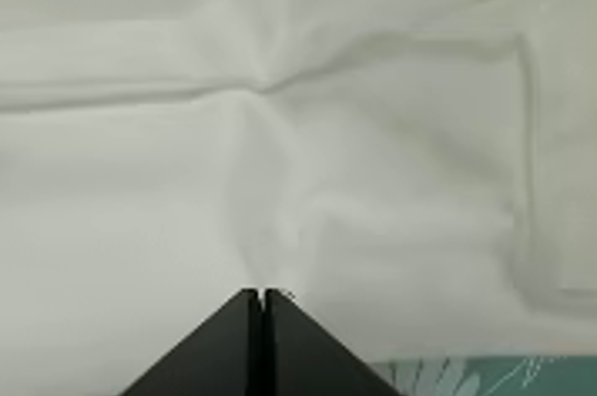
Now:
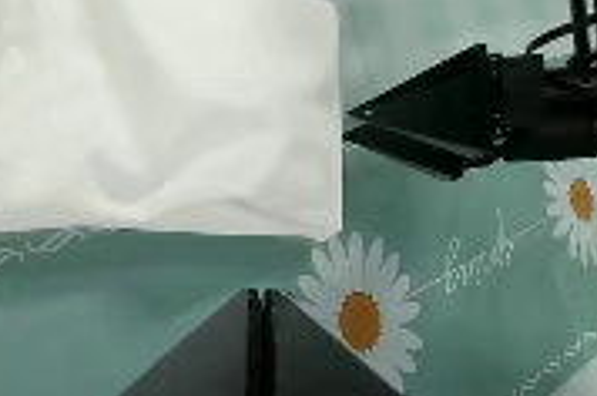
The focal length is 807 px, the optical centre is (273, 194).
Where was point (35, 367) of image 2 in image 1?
out of view
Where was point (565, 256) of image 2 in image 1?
out of view
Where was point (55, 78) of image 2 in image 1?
out of view
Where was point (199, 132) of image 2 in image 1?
[139, 219]
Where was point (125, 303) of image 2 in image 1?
out of view
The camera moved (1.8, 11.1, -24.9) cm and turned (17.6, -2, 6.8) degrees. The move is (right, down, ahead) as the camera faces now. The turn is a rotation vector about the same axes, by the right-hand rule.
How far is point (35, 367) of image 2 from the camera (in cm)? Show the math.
Match in image 1: out of view, so can't triangulate
Depth by eye ≈ 37.6 cm
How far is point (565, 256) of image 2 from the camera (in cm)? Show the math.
Match in image 1: out of view, so can't triangulate
Depth by eye ≈ 66.8 cm
